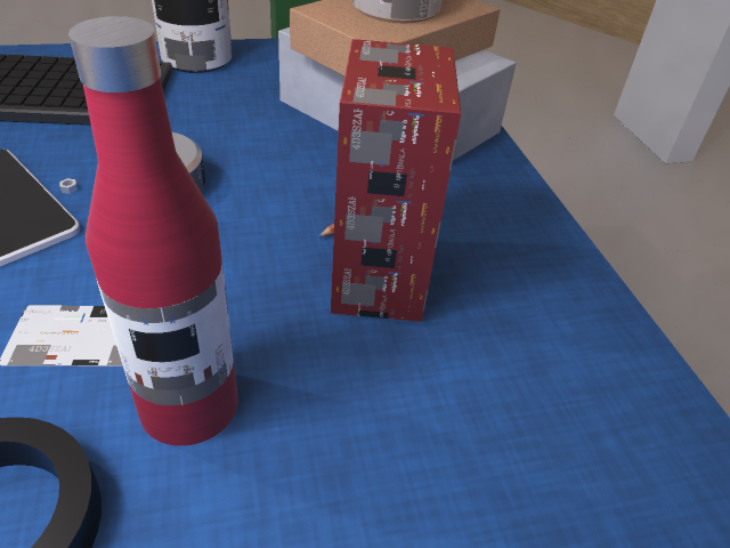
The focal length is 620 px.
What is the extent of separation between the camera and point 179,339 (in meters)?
0.30

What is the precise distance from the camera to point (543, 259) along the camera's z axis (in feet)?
1.68

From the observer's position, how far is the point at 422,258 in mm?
407

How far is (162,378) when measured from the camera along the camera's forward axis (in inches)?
12.51

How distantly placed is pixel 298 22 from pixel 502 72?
20.2 centimetres

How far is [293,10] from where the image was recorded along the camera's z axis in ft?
1.88

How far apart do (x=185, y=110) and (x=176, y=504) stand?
1.473ft

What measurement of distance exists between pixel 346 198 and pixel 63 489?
221mm

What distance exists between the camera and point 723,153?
1.99m

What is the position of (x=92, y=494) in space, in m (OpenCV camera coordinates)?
(-0.139, 0.113, 0.314)

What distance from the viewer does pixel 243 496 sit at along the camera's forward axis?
13.40 inches

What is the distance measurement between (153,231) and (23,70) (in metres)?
0.53

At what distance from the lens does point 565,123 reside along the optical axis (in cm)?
206.7

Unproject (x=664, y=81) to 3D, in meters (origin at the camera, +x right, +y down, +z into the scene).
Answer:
(0.910, -0.585, 1.877)

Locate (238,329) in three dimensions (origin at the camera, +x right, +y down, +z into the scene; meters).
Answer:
(-0.088, 0.039, 0.431)

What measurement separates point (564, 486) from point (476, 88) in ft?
1.21

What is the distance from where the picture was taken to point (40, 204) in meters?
0.51
